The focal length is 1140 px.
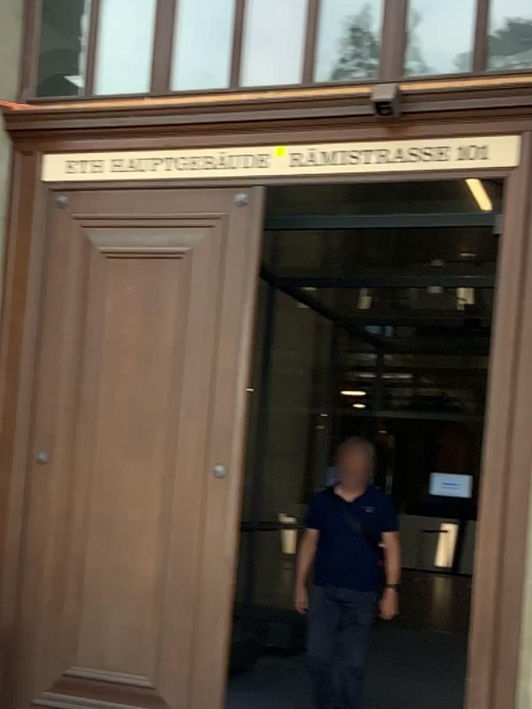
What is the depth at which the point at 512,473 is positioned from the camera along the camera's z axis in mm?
4729

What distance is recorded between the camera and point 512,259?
5.11 m

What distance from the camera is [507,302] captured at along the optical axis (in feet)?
16.6

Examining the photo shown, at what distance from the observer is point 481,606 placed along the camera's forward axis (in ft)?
15.7
